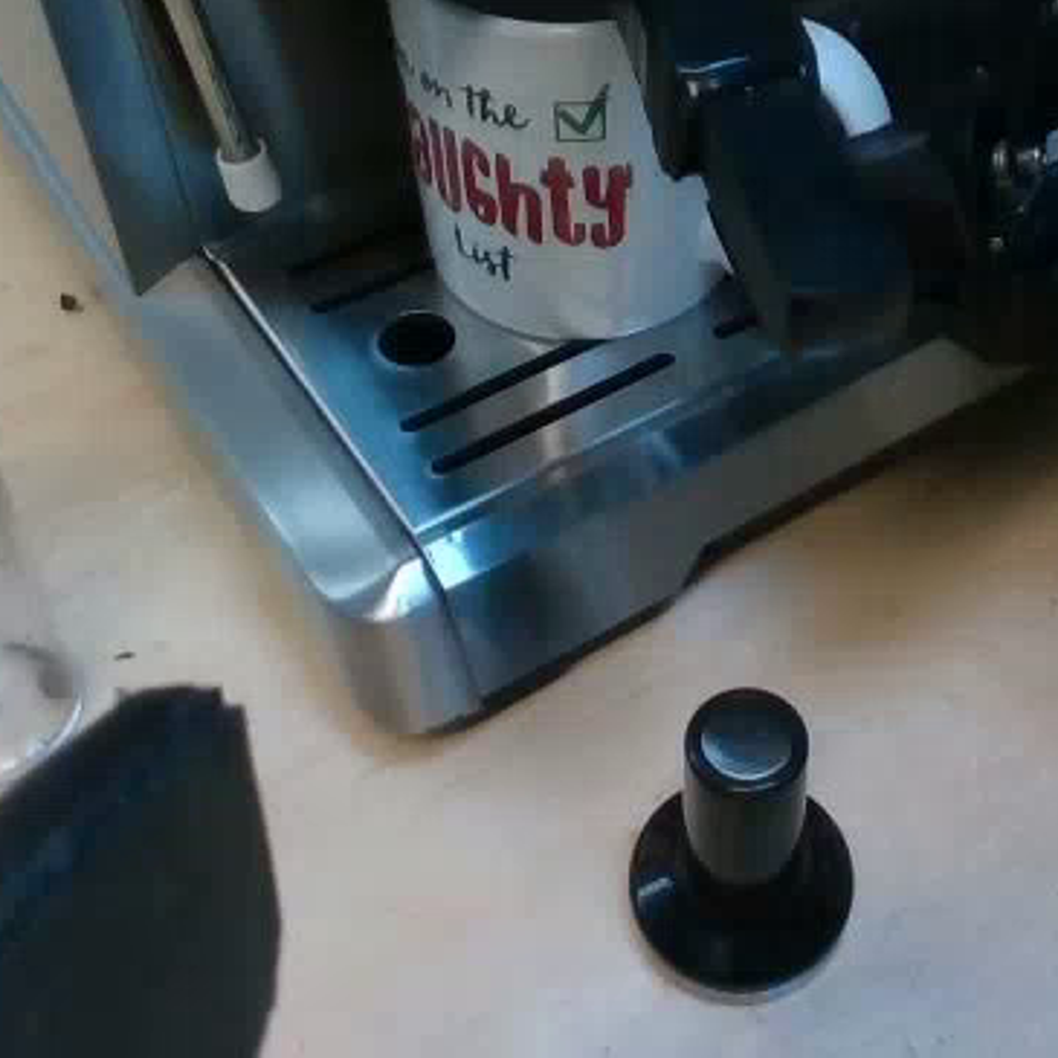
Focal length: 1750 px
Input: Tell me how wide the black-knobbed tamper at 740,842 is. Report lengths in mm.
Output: 46 millimeters
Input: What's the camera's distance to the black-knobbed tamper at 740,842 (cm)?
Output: 35.5 centimeters
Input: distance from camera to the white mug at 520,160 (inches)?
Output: 15.2 inches
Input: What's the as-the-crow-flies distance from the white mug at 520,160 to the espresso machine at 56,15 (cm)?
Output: 10.9 centimeters
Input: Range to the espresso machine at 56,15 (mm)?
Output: 393 millimeters
